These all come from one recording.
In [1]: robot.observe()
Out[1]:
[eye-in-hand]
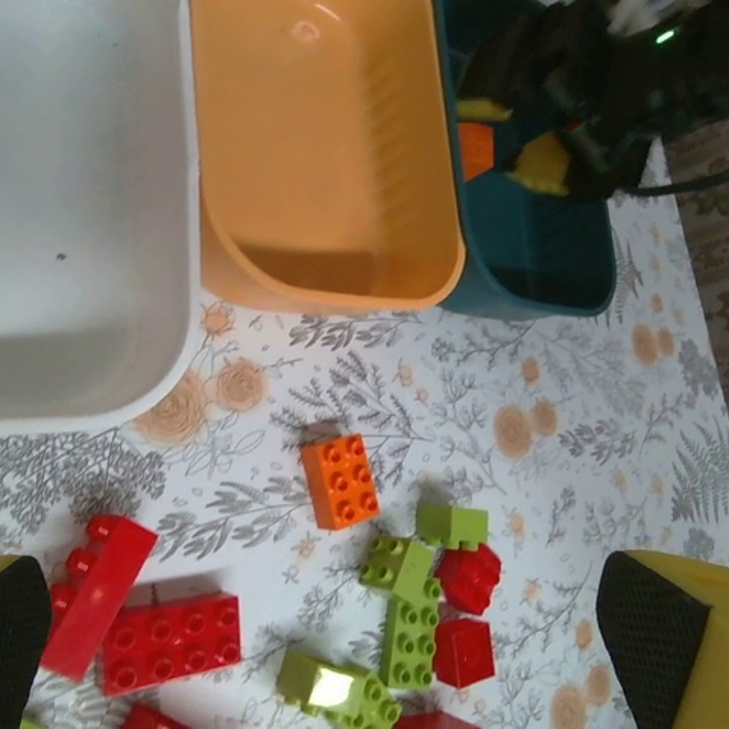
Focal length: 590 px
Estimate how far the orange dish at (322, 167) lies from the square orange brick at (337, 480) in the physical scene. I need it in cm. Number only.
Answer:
19.9
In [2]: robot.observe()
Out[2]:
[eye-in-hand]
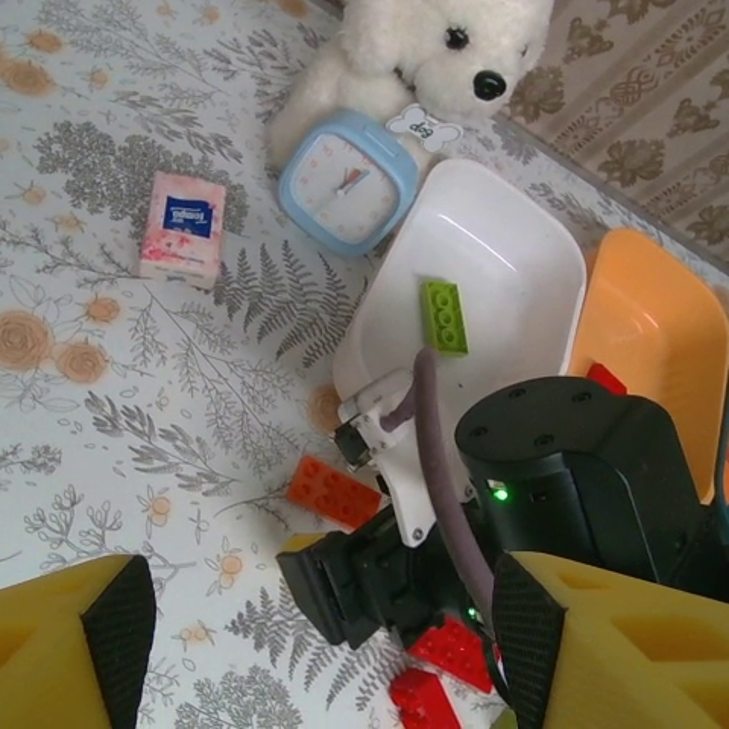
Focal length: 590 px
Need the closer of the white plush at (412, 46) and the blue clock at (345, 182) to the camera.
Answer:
white plush
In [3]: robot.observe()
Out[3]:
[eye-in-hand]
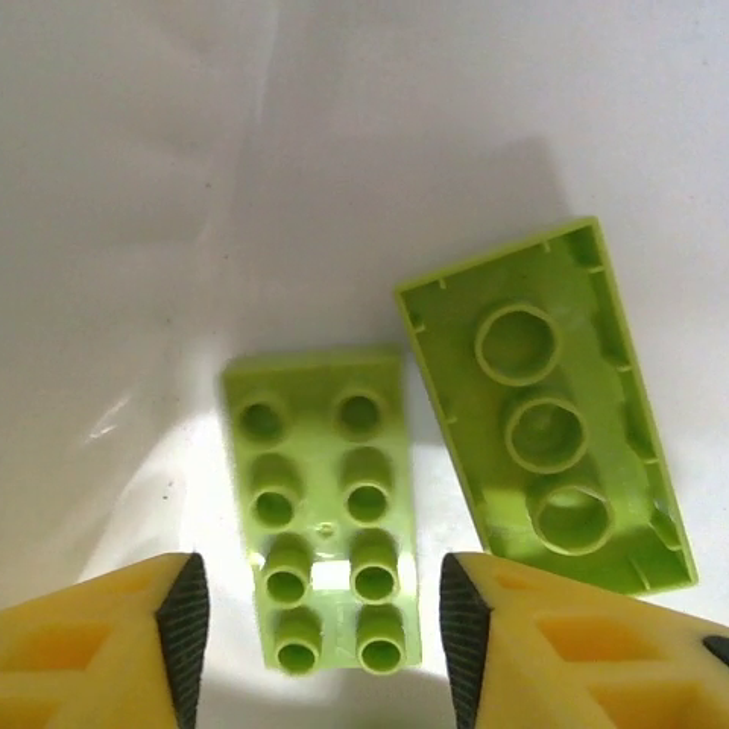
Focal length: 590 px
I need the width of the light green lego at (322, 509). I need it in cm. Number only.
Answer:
3.2
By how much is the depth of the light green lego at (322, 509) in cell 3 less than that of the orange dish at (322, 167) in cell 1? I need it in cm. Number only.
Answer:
27.1
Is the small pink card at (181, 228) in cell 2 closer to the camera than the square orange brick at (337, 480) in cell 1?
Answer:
no
